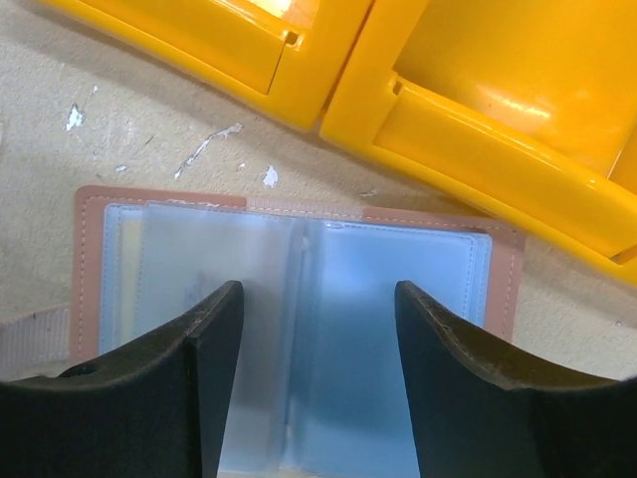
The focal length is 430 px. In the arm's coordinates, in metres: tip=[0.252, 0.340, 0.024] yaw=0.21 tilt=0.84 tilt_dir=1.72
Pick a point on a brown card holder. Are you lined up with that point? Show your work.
Brown card holder: at (297, 209)
Going straight down, the gripper lands at: (316, 285)
Offset right in the picture ≈ -0.007 m
Offset up in the picture ≈ 0.028 m
Picture right, in the arm's axes = (cos(yaw), sin(yaw)) = (cos(0.21), sin(0.21)) = (0.978, 0.208)
Picture up, in the arm's axes = (-sin(yaw), cos(yaw)) = (-0.208, 0.978)
Move = offset right × picture right + offset up × picture up = -0.007 × (0.978, 0.208) + 0.028 × (-0.208, 0.978) = (-0.013, 0.026) m
Goal = tip + move = (0.252, 0.340) + (-0.013, 0.026) = (0.239, 0.366) m
Length of the move = √((-0.013)² + 0.026²) = 0.029 m
Lined up (within 0.02 m)? 0.029 ≥ 0.02, so no
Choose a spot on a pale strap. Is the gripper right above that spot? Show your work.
Pale strap: at (23, 339)
Going straight down, the gripper lands at: (316, 285)
Offset right in the picture ≈ -0.108 m
Offset up in the picture ≈ -0.019 m
Picture right, in the arm's axes = (cos(yaw), sin(yaw)) = (cos(0.21), sin(0.21)) = (0.978, 0.208)
Picture up, in the arm's axes = (-sin(yaw), cos(yaw)) = (-0.208, 0.978)
Move = offset right × picture right + offset up × picture up = -0.108 × (0.978, 0.208) + (-0.019) × (-0.208, 0.978) = (-0.102, -0.041) m
Goal = tip + move = (0.252, 0.340) + (-0.102, -0.041) = (0.150, 0.299) m
Length of the move = √((-0.102)² + (-0.041)²) = 0.110 m
Lined up (within 0.02 m)? 0.110 ≥ 0.02, so no
